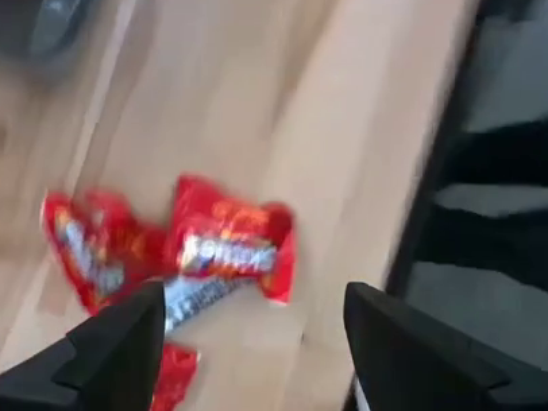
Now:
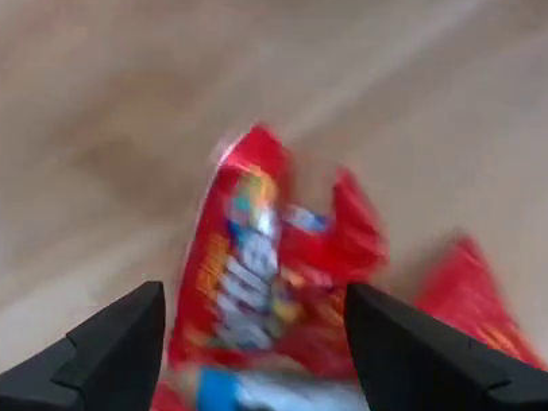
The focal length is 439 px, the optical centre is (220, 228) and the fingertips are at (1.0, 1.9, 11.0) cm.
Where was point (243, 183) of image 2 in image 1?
[57, 220]
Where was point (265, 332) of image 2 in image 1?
[114, 272]
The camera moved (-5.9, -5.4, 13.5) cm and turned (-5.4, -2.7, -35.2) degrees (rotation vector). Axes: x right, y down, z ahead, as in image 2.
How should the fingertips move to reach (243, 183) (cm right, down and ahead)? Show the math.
Same point in image 1: (57, 220)
Lens distortion: small
Corrected for the turn = (57, 220) rotated by (5.4, 2.7, 35.2) degrees = (123, 95)
Parallax in x = 123 - 243 = -120 px
Pixels from centre = 123 - 220 = -97 px
Depth = (focal length * move right - pixels from centre * move ahead) / parallax = (439 * (-5.9) - (-97) * 13.5) / (-120) = (-2590.1 - (-1309.5)) / (-120) = -1280.6 / (-120) = 10.7 cm
Right of the camera = (x - centre x) * depth / focal length = (243 - 220) * 10.7 / 439 = 0.6 cm
Down from the camera = (y - centre y) * depth / focal length = (183 - 228) * 10.7 / 439 = -1.1 cm
Offset = (right, down, depth) - fingertips = (0.6, -1.1, 10.7) - (1.0, 1.9, 11.0) = (-0.4, -3.0, -0.3) cm
Would closing now pinch that exact spot? no
